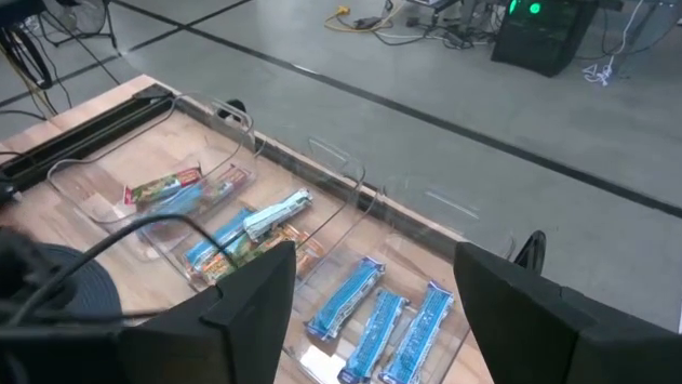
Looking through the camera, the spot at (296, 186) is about 0.59 metres away.
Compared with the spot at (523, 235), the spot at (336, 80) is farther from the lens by 0.95 metres.
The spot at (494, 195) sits 1.74 metres from the camera.
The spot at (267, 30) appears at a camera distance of 3.16 metres.
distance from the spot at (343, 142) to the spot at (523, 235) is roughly 1.06 metres
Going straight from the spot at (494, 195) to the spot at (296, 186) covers 1.42 metres.
